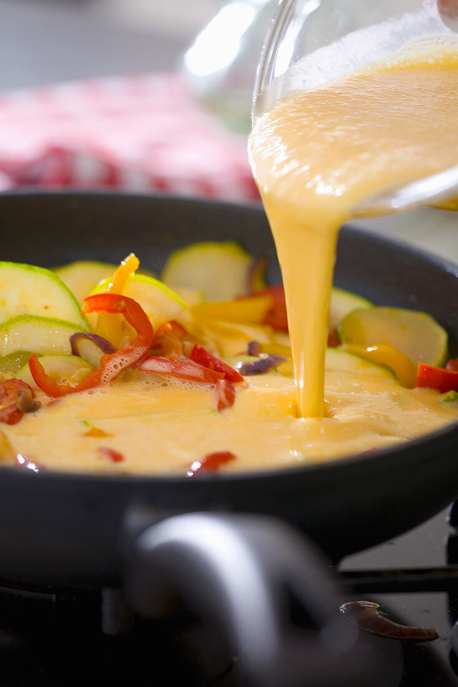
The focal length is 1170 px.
I want to know how far the sliced vegetable at pixel x=107, y=359 is from the camera. Give it in millimetres. A rough figure will do. 495 millimetres.
The zucchini slice at pixel x=397, y=332 is less than 1000 millimetres from camera, true? Yes.
whats closer to the camera the surface at x=21, y=489 or the surface at x=363, y=275 The surface at x=21, y=489.
If I'm looking through this camera, how far away is the red onion slice at pixel x=382, y=623 in millimetres? A rough figure will do. 413 millimetres.
